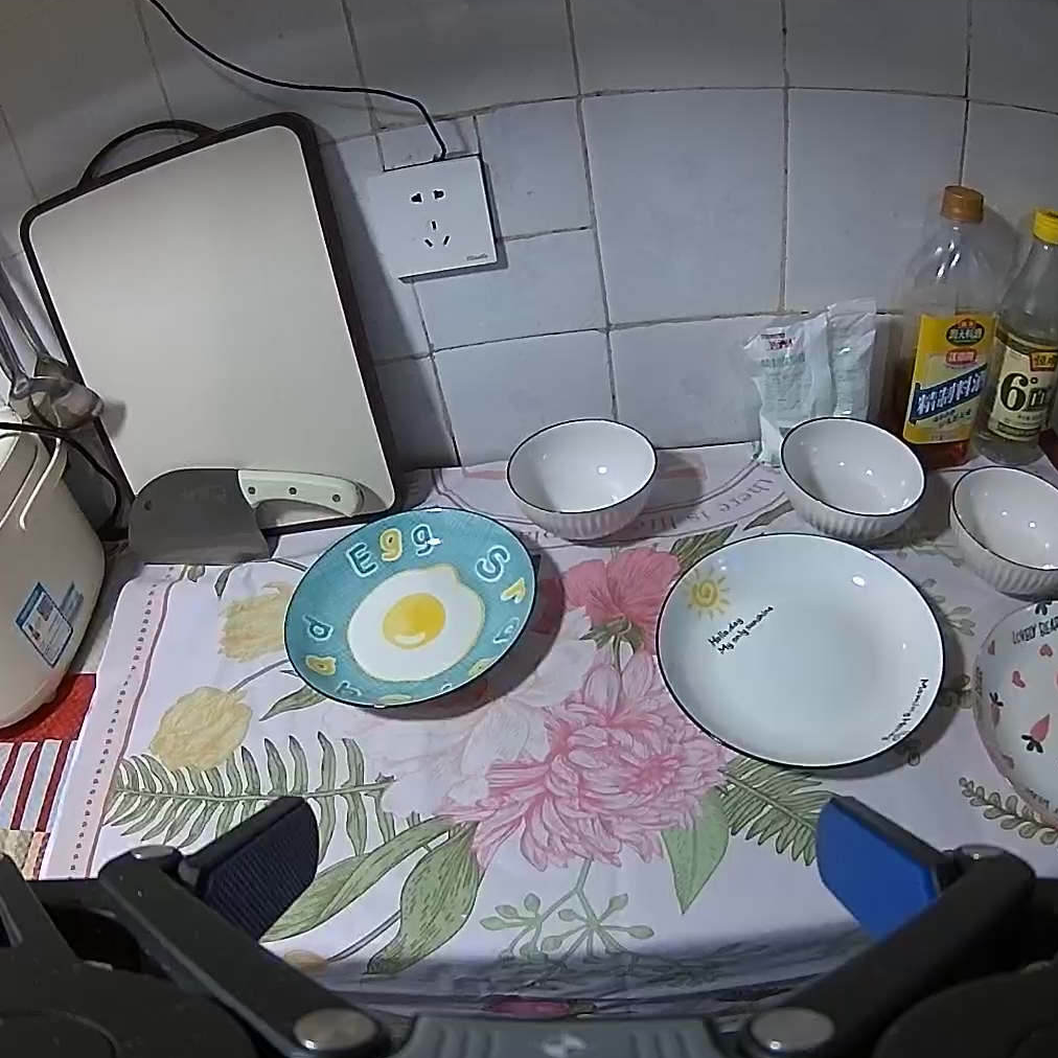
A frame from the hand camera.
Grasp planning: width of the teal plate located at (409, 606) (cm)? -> 20.0
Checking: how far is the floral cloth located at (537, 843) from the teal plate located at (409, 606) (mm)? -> 227
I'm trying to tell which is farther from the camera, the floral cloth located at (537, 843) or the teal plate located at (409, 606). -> teal plate
